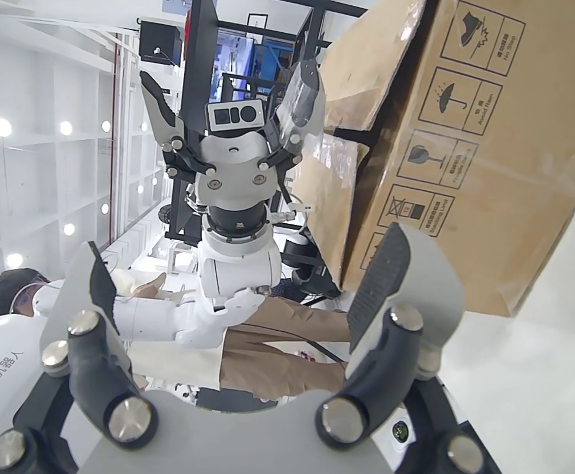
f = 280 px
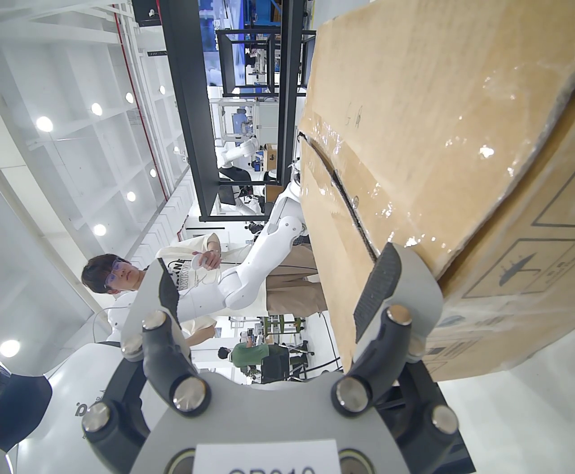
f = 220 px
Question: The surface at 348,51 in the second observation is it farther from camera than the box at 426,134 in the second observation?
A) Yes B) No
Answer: A)

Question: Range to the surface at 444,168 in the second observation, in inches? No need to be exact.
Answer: 3 in

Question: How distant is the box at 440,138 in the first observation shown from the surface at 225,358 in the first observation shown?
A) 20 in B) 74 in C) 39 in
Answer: C)

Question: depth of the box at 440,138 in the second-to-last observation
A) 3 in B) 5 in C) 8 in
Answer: C)

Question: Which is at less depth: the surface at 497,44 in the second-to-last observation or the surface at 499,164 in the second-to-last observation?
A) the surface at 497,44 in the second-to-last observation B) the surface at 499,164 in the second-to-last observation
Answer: A)

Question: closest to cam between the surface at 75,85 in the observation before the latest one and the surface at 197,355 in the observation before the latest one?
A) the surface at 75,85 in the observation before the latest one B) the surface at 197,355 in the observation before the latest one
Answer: B)

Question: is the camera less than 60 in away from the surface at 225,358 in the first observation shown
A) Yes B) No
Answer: A)

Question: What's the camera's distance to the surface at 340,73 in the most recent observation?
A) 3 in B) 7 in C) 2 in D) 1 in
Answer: B)

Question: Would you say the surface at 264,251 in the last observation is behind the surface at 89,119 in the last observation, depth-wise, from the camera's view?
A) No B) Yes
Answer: A)

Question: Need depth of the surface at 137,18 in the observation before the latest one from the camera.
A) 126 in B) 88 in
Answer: A)

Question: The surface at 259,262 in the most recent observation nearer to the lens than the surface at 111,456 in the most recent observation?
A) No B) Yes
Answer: A)

